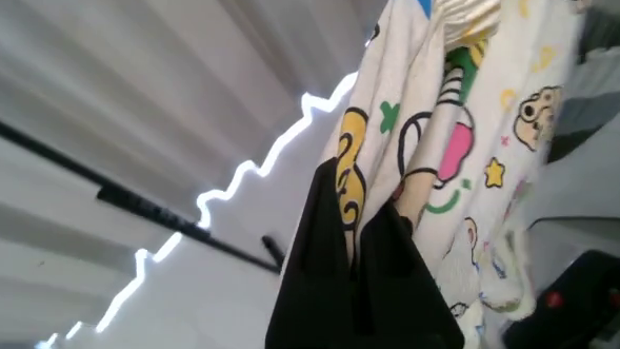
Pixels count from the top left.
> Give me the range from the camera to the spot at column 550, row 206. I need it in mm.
about 968 mm
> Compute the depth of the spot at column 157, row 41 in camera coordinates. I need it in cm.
about 103.2 cm
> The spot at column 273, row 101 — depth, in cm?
about 139.6 cm
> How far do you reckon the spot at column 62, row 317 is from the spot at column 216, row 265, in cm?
about 71.3 cm
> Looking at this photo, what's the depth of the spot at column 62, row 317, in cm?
about 140.2 cm
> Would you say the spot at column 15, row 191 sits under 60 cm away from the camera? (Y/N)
N
